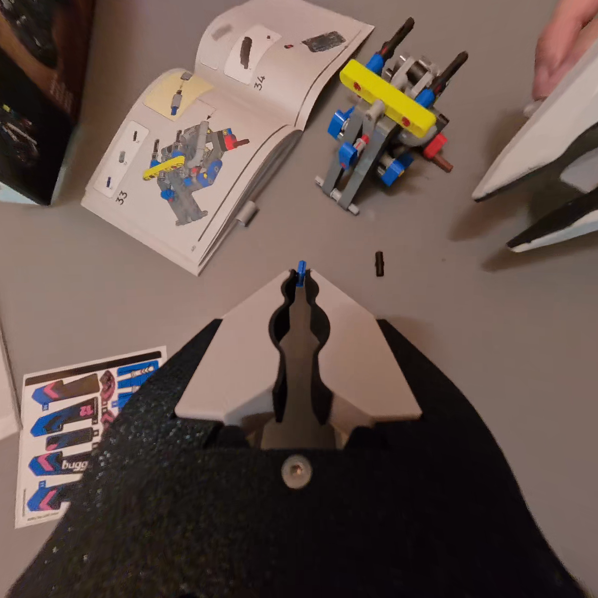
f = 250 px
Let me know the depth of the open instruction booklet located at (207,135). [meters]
0.172 metres

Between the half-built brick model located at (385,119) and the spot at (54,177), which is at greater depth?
the spot at (54,177)

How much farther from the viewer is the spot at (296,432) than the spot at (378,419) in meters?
0.081 metres

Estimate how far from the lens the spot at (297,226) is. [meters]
0.175 metres

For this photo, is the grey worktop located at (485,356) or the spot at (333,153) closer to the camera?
the grey worktop located at (485,356)

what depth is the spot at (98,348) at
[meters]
0.155 metres

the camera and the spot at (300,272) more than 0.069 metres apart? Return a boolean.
true

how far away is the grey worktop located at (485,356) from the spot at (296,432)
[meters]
0.123 metres

